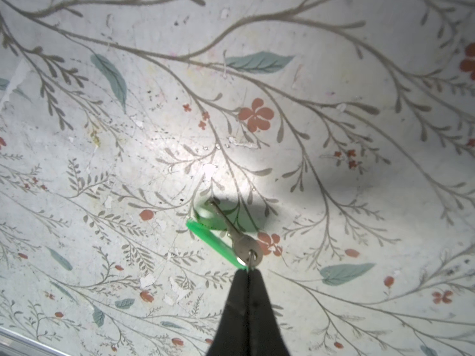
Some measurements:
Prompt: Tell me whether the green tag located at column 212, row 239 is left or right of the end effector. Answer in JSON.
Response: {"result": "left"}

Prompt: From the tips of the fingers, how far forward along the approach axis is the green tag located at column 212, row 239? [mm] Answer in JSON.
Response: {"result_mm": 33}

